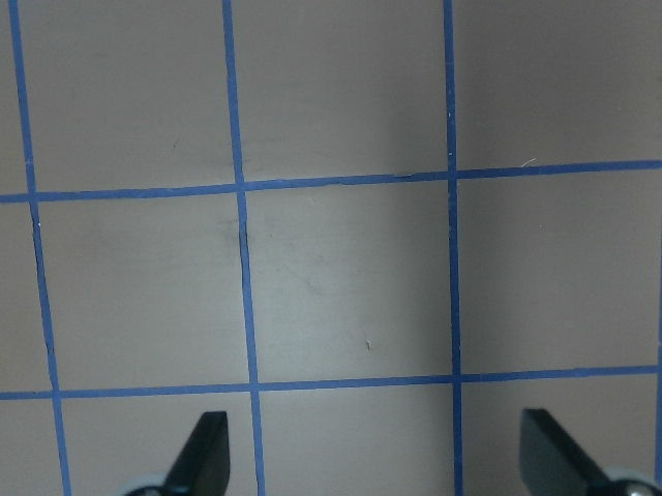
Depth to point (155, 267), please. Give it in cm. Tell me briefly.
The camera is separated from point (155, 267) by 55.6 cm.
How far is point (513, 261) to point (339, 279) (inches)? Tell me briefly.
From point (513, 261) to point (339, 279) it is 7.9 in.
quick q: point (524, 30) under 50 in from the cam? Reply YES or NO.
YES
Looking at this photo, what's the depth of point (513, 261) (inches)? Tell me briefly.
Relative to the camera, point (513, 261) sits at a depth of 21.6 in.
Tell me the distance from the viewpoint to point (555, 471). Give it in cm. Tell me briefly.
The camera sees point (555, 471) at a depth of 12.1 cm.
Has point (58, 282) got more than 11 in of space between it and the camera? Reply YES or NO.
YES
